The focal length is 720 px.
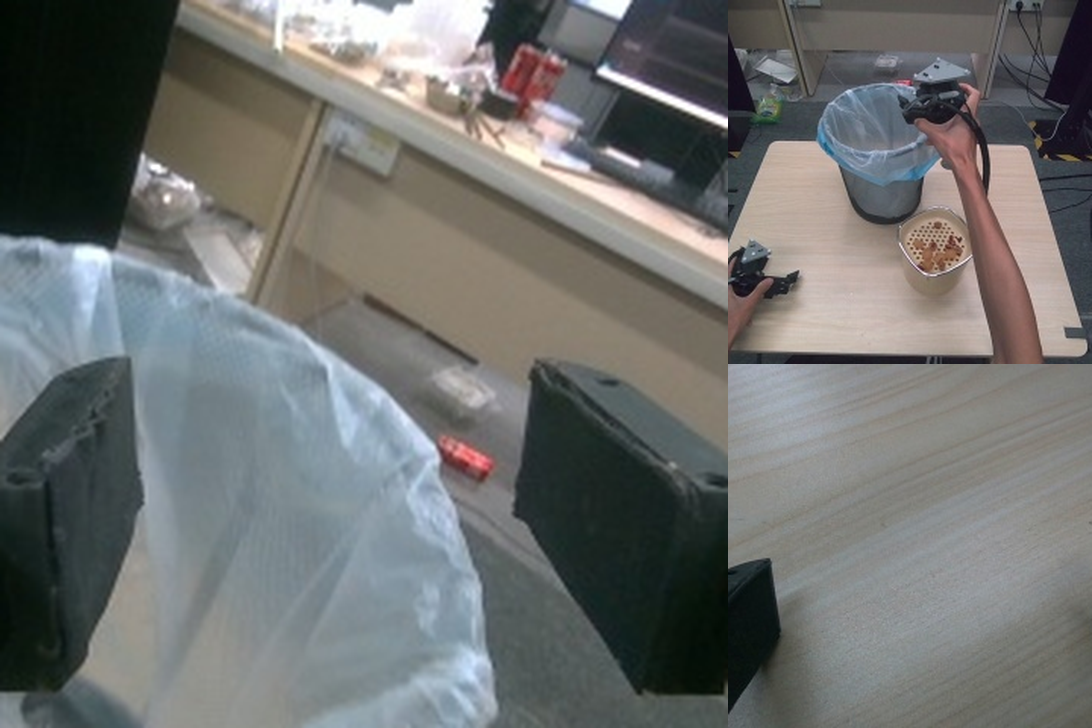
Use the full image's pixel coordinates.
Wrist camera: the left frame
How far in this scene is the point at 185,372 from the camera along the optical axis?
0.273 meters

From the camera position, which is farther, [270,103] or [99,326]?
[270,103]

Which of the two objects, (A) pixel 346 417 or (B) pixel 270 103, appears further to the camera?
(B) pixel 270 103

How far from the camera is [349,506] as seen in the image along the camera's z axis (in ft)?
0.774

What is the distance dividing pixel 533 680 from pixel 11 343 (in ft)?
4.200

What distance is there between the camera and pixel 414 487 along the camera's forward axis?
0.723 feet

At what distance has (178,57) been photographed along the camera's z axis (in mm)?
1528

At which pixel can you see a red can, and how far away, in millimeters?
(463, 457), 1719 millimeters

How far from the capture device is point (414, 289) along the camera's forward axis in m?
1.539

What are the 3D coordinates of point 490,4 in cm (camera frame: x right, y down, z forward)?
(26.5, -77.1, 156.7)

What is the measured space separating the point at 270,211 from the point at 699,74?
2.948 feet

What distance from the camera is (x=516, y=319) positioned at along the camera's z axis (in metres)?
1.468

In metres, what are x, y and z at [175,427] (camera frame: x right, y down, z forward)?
(-0.076, 0.026, 0.279)

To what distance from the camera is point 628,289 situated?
135.6 cm

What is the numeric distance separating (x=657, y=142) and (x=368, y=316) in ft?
2.822

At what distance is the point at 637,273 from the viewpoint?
4.389 ft

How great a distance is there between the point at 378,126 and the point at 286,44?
0.251 meters
